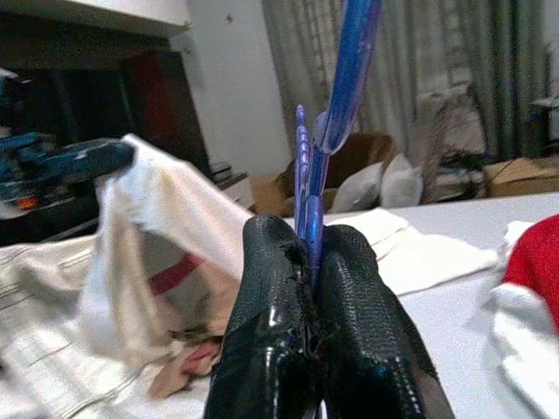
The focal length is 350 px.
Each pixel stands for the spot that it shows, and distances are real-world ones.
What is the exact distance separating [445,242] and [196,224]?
0.408 metres

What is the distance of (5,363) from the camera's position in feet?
1.272

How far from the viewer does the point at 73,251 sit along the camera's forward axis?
48.7 cm

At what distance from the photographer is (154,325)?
34.3cm

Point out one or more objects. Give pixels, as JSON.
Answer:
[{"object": "blue wire hanger", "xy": [349, 61]}]

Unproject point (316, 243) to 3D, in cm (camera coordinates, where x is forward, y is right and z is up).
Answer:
(8.6, 0.9, -0.8)

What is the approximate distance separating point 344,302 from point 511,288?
35.6cm

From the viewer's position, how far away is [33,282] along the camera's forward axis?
1.465ft

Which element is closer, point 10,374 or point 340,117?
point 340,117

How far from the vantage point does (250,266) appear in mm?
74

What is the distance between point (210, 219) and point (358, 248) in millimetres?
247

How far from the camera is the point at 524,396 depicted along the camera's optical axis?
0.889 ft

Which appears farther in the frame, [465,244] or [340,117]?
[465,244]

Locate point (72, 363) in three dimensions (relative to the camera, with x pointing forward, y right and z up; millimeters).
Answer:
(398, -235, -176)

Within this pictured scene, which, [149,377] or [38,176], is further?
[149,377]

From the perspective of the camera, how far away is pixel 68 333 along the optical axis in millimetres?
423

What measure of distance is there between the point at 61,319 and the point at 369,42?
49.1cm

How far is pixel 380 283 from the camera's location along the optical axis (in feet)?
0.234
